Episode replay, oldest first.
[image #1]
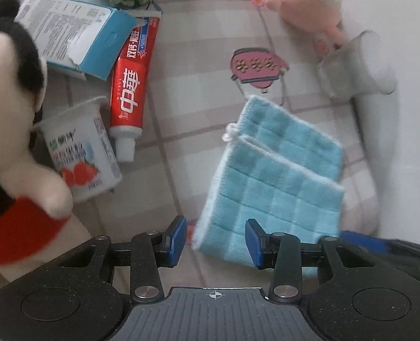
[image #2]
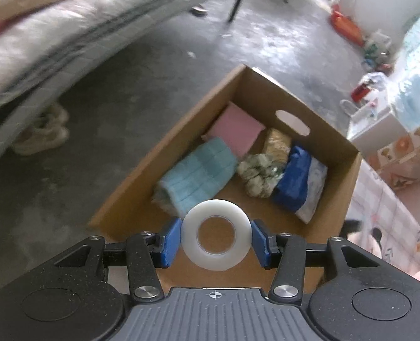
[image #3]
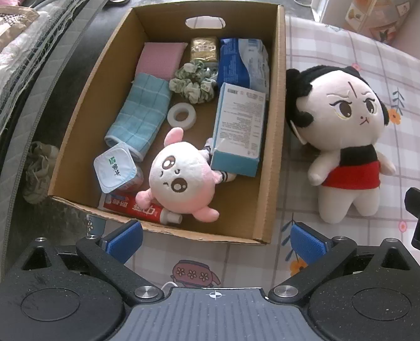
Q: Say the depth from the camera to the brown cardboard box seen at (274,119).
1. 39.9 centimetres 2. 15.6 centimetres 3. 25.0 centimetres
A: 3. 25.0 centimetres
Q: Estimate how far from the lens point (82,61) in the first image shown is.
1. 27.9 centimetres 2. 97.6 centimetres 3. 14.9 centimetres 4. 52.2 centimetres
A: 3. 14.9 centimetres
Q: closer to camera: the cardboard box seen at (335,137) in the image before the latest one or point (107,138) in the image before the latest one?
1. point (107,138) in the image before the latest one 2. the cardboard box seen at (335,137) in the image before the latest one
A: 2. the cardboard box seen at (335,137) in the image before the latest one
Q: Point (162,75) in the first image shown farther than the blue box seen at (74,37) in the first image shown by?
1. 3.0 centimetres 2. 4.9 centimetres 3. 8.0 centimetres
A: 2. 4.9 centimetres
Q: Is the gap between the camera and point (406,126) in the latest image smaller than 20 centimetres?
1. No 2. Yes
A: 1. No
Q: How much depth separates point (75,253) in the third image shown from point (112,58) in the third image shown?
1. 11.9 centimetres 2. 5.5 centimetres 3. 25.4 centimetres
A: 3. 25.4 centimetres
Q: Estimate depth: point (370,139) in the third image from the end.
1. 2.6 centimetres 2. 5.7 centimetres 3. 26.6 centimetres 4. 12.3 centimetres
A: 3. 26.6 centimetres
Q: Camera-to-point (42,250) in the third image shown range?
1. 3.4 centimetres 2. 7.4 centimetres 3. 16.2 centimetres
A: 2. 7.4 centimetres
